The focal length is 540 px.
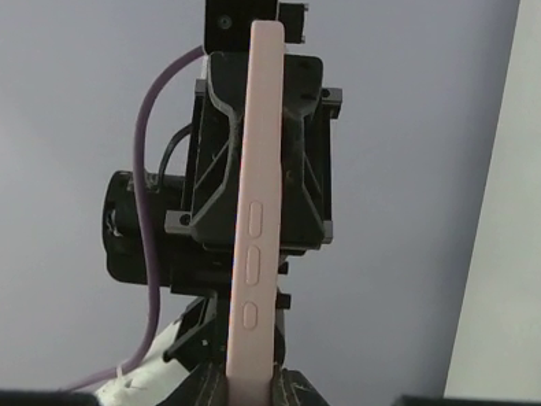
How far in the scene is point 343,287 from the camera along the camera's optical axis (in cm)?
62.0

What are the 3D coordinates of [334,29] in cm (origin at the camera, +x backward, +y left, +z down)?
(-59.2, -7.1, -19.2)

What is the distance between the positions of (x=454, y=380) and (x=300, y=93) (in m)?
0.505

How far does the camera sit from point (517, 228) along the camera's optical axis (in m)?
0.551

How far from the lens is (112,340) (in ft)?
2.001

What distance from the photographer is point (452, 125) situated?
613mm

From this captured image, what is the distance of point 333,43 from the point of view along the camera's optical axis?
0.594 m

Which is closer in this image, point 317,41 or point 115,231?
point 115,231

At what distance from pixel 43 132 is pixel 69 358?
256mm

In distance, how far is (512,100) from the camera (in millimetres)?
598

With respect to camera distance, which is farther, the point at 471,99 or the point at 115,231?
the point at 471,99

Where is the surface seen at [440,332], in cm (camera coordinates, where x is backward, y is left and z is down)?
(-64.0, -19.7, 15.0)

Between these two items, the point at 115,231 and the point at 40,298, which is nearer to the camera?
the point at 115,231

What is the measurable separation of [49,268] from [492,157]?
51.4cm

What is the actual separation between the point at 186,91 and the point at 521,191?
14.31 inches

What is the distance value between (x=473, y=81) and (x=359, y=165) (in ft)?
0.523

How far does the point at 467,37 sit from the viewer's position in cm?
60.1

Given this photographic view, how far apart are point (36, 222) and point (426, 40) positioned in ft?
1.565

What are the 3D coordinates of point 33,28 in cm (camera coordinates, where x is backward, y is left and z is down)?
(-55.1, 25.1, -18.5)

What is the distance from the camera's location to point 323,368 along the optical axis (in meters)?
0.633

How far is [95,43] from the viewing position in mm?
563
